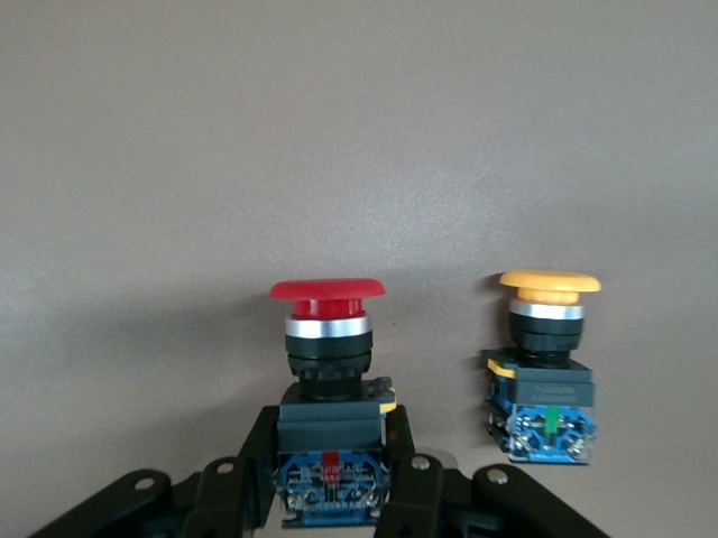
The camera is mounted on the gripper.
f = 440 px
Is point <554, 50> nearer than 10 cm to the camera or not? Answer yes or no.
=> No
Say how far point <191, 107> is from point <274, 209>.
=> About 6 cm
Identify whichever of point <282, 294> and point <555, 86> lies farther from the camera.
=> Point <555, 86>
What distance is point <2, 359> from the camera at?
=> About 19 cm
